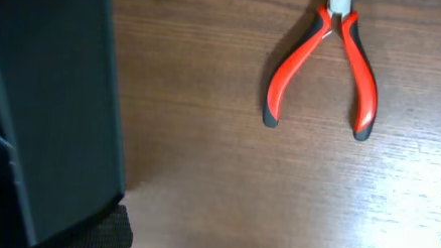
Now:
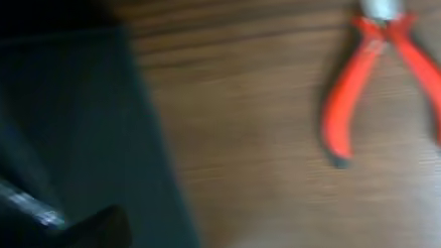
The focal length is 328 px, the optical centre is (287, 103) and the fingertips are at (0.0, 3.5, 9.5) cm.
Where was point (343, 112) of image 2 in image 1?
[285, 81]
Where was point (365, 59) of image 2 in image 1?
[316, 42]
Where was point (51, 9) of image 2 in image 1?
out of view
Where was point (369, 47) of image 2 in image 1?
[321, 32]
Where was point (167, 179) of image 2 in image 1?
[107, 102]
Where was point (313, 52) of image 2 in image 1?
[276, 24]
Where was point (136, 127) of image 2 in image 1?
[92, 43]
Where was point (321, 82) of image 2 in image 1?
[273, 50]
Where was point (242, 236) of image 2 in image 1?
[163, 171]
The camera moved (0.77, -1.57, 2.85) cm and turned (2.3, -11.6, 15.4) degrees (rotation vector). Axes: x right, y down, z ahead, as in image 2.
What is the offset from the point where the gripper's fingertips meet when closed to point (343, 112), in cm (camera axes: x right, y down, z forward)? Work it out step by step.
In image 1: (285, 81)
Lens distortion: small
Corrected for the turn = (285, 81) rotated by (-2.3, 11.6, -15.4) degrees = (347, 86)
Parallax in y = 86 - 112 = -26 px
Pixels from centre = 86 - 103 = -17 px
Depth = (focal length × move down - pixels from centre × move ahead) / parallax = (328 × (-1.57) - (-17) × 2.85) / (-26) = (-514.96 - (-48.45)) / (-26) = -466.51 / (-26) = 17.9 cm
Right of the camera = (x - centre x) × depth / focal length = (343 - 287) × 17.9 / 328 = 3.1 cm
Down from the camera = (y - centre y) × depth / focal length = (112 - 103) × 17.9 / 328 = 0.5 cm
Offset = (right, down, depth) - fingertips = (3.1, 0.5, 17.9) - (0.0, 3.5, 9.5) = (3.1, -3.0, 8.4) cm
Would closing now pinch that exact spot? no
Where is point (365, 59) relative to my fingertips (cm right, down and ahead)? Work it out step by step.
In image 1: (316, 42)
Lens distortion: small
Corrected for the turn = (316, 42) rotated by (-2.3, 11.6, -15.4) degrees = (368, 39)
Parallax in y = 39 - 59 = -20 px
Pixels from centre = 39 - 103 = -64 px
Depth = (focal length × move down - pixels from centre × move ahead) / parallax = (328 × (-1.57) - (-64) × 2.85) / (-20) = (-514.96 - (-182.4)) / (-20) = -332.56 / (-20) = 16.6 cm
Right of the camera = (x - centre x) × depth / focal length = (365 - 287) × 16.6 / 328 = 3.9 cm
Down from the camera = (y - centre y) × depth / focal length = (59 - 103) × 16.6 / 328 = -2.2 cm
Offset = (right, down, depth) - fingertips = (3.9, -2.2, 16.6) - (0.0, 3.5, 9.5) = (3.9, -5.7, 7.1) cm
Would closing now pinch that exact spot? no
